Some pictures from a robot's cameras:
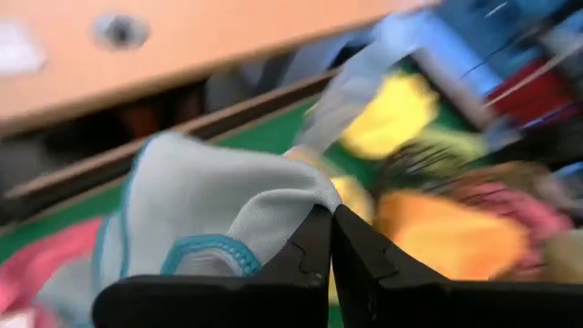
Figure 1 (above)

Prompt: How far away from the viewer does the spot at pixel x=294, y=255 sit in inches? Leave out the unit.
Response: 2.6

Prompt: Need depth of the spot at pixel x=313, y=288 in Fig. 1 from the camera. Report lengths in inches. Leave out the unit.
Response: 1.4

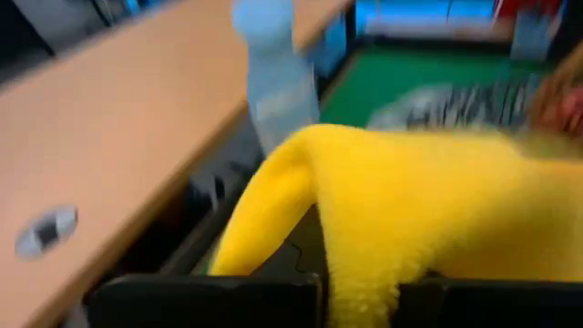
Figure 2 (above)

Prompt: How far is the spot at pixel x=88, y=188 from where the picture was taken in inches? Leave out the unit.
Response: 17.4

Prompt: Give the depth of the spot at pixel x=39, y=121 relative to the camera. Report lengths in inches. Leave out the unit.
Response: 24.7

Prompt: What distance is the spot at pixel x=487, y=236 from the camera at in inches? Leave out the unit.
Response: 3.1

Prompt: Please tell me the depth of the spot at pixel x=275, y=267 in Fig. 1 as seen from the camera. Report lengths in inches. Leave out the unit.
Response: 2.4

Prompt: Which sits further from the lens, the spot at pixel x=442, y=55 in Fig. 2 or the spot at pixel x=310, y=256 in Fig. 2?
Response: spot at pixel x=442, y=55 in Fig. 2

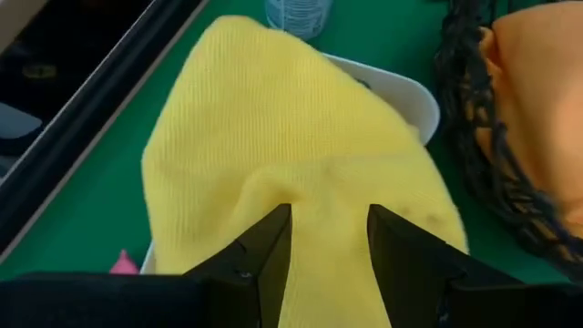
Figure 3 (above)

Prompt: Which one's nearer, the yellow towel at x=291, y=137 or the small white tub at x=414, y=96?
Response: yellow towel

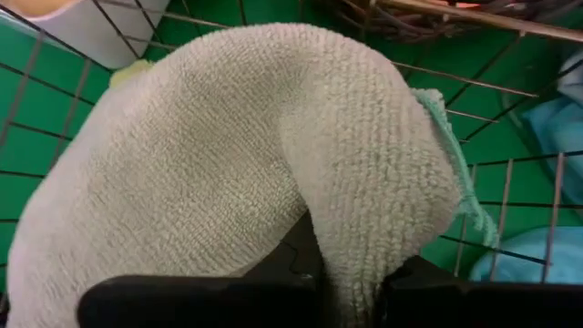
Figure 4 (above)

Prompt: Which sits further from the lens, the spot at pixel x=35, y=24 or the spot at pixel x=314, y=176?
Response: spot at pixel x=35, y=24

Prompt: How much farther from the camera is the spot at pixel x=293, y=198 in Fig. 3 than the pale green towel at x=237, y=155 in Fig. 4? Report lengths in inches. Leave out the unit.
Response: 0.9

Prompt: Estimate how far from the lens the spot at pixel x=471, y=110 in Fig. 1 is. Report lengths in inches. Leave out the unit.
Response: 30.3

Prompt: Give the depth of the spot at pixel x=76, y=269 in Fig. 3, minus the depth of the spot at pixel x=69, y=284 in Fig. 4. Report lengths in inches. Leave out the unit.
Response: 4.6

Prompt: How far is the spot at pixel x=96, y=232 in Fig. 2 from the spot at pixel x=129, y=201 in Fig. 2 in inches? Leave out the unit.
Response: 2.1

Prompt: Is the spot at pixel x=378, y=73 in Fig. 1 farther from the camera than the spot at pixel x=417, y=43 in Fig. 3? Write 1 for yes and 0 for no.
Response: 1

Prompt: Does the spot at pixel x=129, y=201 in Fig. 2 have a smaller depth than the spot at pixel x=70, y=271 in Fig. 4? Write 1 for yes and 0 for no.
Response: 0

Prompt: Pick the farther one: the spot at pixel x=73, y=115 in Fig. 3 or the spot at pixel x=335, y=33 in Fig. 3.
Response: spot at pixel x=335, y=33 in Fig. 3

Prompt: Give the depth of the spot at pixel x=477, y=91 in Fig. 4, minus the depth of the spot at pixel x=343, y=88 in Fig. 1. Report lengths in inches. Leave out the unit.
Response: -4.7

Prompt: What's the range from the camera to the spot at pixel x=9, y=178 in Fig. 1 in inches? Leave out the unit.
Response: 12.4

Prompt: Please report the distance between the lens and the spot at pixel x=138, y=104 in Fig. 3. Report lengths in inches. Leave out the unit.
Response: 9.6

